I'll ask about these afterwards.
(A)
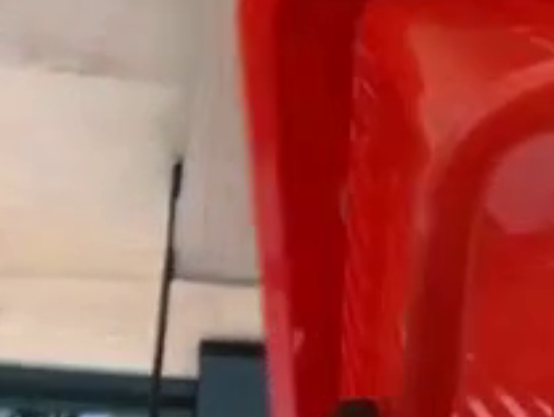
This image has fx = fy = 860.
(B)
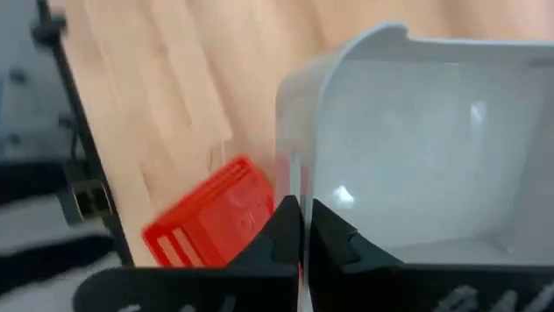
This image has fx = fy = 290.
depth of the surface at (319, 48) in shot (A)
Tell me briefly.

Approximately 11.6 centimeters.

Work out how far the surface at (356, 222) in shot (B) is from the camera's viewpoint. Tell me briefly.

Its depth is about 17.7 centimeters.

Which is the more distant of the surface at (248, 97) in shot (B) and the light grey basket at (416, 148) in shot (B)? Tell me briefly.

The surface at (248, 97) in shot (B) is further away.

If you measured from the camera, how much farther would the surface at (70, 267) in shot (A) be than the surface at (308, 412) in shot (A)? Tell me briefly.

11.7 centimeters more distance.

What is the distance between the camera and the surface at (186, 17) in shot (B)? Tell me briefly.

Estimated at 35.6 centimeters.

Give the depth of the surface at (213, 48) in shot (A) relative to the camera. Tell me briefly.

Somewhere near 22.7 centimeters.

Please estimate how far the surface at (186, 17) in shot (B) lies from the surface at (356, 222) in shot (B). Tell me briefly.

approx 32.6 centimeters

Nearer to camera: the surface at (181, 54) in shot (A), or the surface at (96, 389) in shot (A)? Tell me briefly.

The closer one is the surface at (181, 54) in shot (A).

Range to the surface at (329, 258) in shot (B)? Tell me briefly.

I'd estimate 6.6 centimeters.

